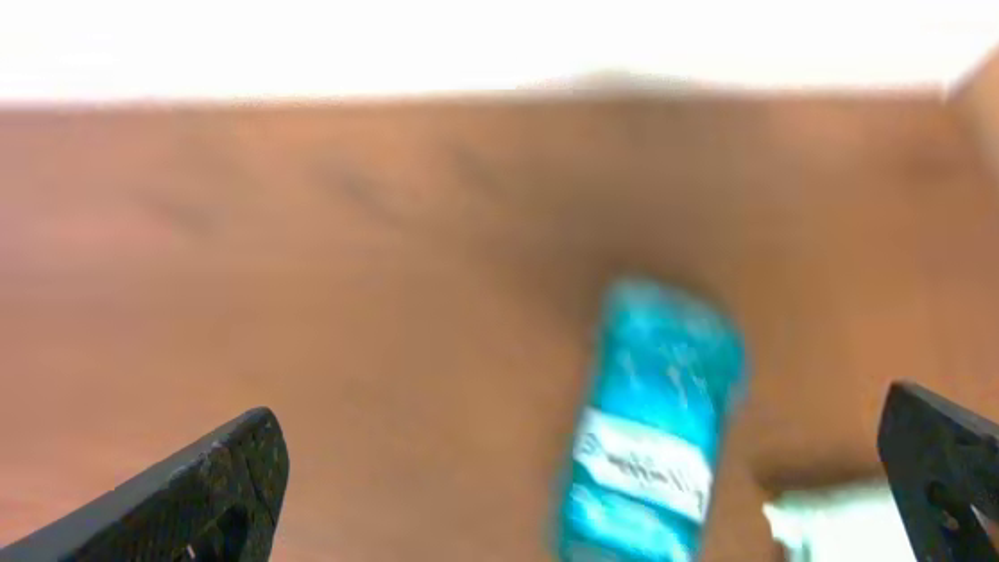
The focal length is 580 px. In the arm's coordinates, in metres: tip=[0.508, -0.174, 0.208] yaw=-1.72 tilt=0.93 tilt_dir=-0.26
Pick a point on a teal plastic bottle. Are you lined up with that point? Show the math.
Teal plastic bottle: at (654, 419)
Where the gripper would land, going straight down: (503, 516)
Offset right in the picture ≈ 0.070 m
Offset up in the picture ≈ 0.044 m
Picture right, in the arm's axes = (cos(yaw), sin(yaw)) = (cos(-1.72), sin(-1.72)) = (-0.149, -0.989)
Picture up, in the arm's axes = (-sin(yaw), cos(yaw)) = (0.989, -0.149)
Move = offset right × picture right + offset up × picture up = 0.070 × (-0.149, -0.989) + 0.044 × (0.989, -0.149) = (0.033, -0.076) m
New position = tip + move = (0.508, -0.174) + (0.033, -0.076) = (0.541, -0.250) m
Distance to move = √(0.033² + (-0.076)²) = 0.083 m
Lined up (within 0.02 m)? 0.083 ≥ 0.02, so no
